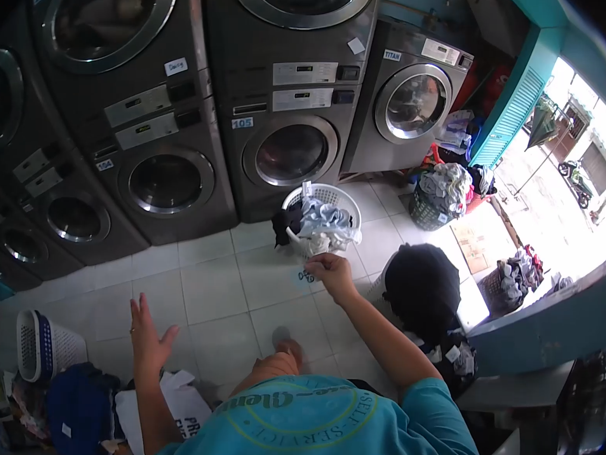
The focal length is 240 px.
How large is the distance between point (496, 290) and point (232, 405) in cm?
188.2

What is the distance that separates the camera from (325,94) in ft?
3.23

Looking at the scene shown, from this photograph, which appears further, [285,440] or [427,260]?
[427,260]

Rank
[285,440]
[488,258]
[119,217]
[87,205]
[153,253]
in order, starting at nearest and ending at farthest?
[285,440] < [87,205] < [119,217] < [153,253] < [488,258]

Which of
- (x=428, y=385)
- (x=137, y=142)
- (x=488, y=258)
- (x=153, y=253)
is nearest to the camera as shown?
(x=428, y=385)

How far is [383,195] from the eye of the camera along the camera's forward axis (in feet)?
6.51

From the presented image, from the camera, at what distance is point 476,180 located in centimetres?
161.3

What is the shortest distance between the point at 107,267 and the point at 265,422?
82.80 inches

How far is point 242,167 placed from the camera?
1246mm

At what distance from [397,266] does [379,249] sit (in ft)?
2.09

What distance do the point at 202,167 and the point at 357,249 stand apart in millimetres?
1157

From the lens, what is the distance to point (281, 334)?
134.2 cm

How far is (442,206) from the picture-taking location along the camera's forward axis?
159.4 cm

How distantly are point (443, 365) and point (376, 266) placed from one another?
2.821 ft

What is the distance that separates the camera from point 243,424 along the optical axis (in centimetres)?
20.2

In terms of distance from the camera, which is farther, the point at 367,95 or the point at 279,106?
the point at 367,95

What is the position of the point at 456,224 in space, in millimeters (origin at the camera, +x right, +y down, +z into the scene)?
(1560, -63, 2071)

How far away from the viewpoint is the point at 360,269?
1562 mm

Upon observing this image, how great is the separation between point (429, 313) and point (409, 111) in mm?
1412

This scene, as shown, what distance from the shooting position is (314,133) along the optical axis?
1.47 metres

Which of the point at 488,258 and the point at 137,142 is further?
the point at 488,258

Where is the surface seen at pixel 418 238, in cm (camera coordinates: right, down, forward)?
(97.1, 7.5, 183.7)

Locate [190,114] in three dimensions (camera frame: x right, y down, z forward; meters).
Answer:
(-0.473, -0.494, 0.862)
